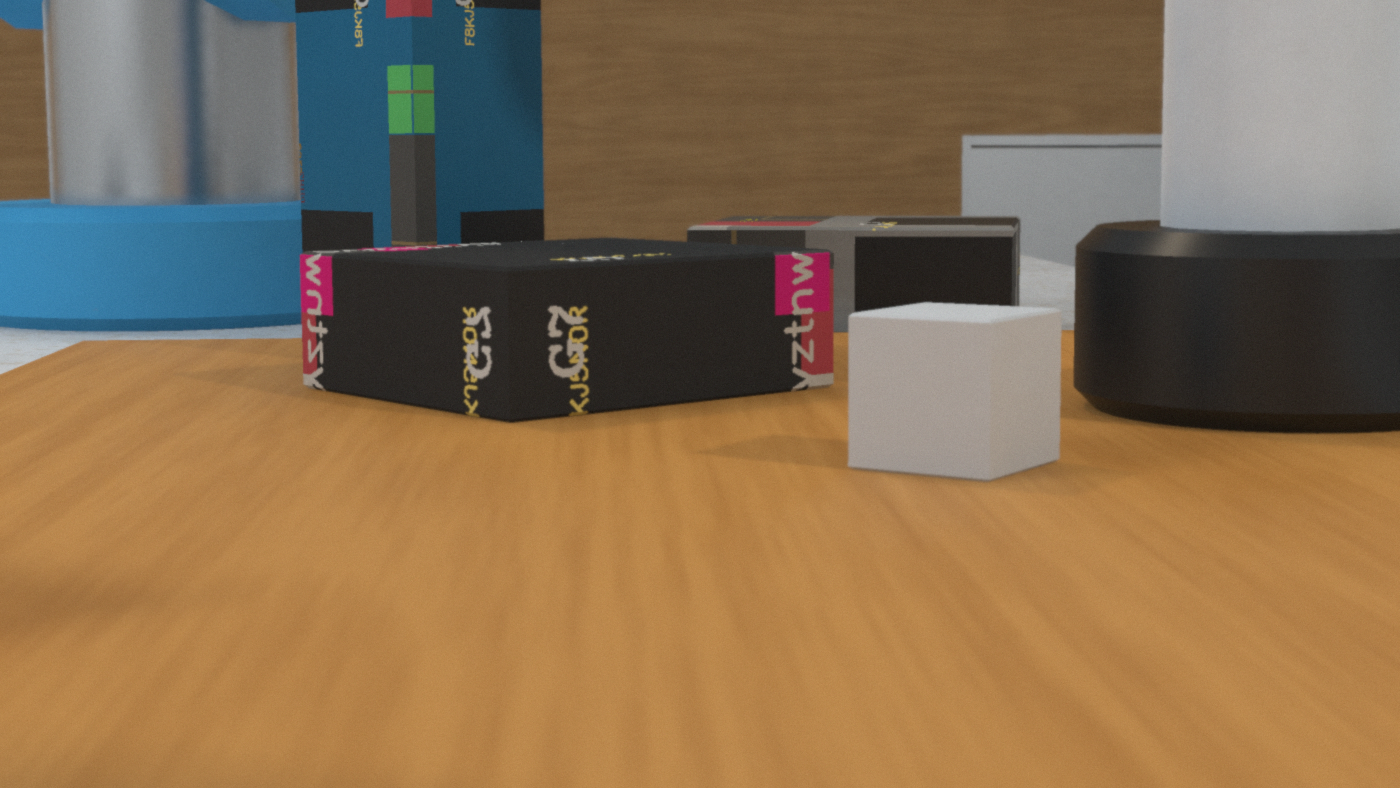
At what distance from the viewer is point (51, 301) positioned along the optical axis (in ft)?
1.998

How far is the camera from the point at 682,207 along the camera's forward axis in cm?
293.5

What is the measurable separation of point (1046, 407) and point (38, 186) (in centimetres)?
250.5

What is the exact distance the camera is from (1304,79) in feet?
1.254

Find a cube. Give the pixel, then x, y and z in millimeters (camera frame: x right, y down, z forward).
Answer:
(954, 390), at (39, -1, 328)

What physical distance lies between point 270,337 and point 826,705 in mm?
412

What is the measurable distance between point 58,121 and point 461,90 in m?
0.205

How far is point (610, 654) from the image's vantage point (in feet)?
0.726

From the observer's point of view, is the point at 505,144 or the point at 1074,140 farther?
the point at 1074,140

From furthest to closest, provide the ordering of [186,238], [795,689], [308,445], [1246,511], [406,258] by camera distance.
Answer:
[186,238] > [406,258] > [308,445] > [1246,511] > [795,689]

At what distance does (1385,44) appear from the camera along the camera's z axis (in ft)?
1.261

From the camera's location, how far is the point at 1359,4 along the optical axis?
381 mm

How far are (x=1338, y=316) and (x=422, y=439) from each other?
161 mm

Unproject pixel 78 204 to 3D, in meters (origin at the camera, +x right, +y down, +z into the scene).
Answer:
(-0.185, -0.056, 0.636)

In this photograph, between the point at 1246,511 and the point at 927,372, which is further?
the point at 927,372

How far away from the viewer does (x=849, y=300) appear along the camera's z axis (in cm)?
58.6

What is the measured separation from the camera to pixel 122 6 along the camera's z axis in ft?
2.041

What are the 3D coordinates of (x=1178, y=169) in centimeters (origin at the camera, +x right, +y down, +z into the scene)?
(8.9, -4.2, 39.9)
